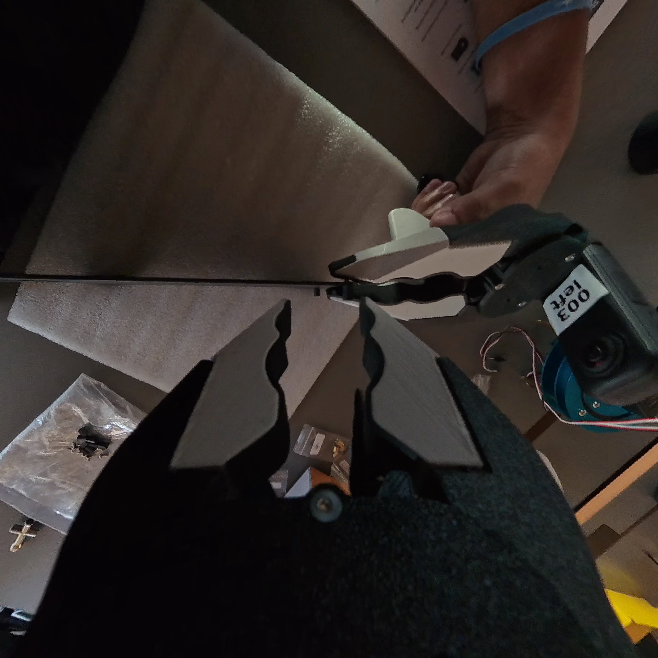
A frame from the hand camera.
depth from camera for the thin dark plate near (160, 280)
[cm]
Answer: 24.7 centimeters
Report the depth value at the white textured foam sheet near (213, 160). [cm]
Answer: 23.6 centimeters
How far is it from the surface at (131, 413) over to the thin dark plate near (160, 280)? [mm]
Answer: 158 millimeters
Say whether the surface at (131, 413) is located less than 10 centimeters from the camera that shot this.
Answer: no
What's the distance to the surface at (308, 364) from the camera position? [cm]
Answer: 30.3 centimeters
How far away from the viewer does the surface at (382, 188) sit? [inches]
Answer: 10.1 inches
